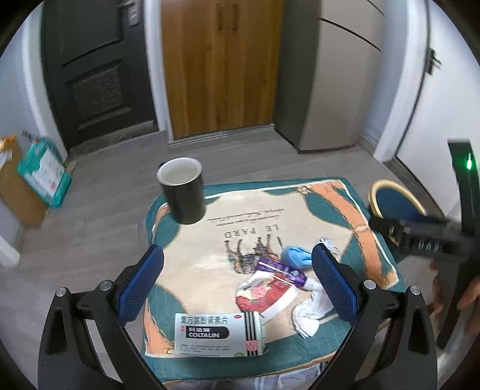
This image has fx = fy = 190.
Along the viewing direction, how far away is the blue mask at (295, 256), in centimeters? 27.4
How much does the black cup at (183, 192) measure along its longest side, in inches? 5.4
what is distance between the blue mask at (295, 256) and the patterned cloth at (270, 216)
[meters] 0.135
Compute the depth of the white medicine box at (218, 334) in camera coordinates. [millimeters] 209
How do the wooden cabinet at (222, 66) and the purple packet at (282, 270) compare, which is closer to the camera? purple packet
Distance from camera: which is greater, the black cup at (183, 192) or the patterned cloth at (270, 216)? patterned cloth
